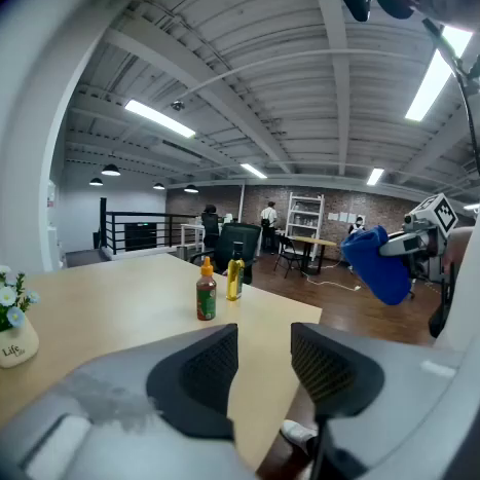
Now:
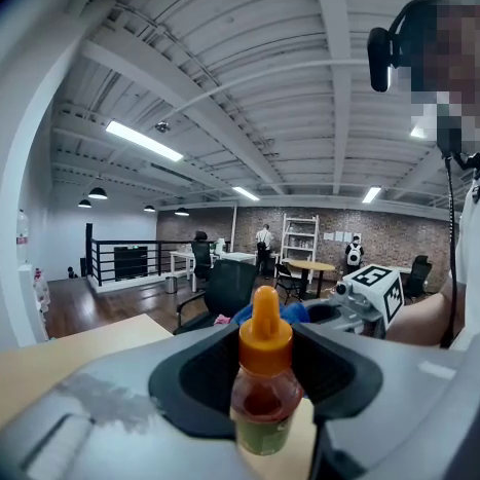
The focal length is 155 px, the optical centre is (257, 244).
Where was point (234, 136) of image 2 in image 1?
[244, 114]
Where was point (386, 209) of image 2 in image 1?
[391, 193]
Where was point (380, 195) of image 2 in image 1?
[384, 178]
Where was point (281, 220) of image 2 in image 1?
[287, 198]
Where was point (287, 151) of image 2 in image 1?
[294, 130]
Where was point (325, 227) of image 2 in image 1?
[330, 207]
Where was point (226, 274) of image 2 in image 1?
[233, 239]
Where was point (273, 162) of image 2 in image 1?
[281, 141]
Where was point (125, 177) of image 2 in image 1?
[137, 154]
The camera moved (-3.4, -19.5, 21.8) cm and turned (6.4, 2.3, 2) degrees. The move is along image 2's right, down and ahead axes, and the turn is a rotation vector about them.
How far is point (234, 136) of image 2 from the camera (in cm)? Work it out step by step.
Same point in image 1: (244, 114)
Lens distortion: too large to triangulate
Depth ≈ 205.4 cm
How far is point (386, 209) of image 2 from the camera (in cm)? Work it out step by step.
Same point in image 1: (391, 193)
Lens distortion: too large to triangulate
Depth ≈ 377.0 cm
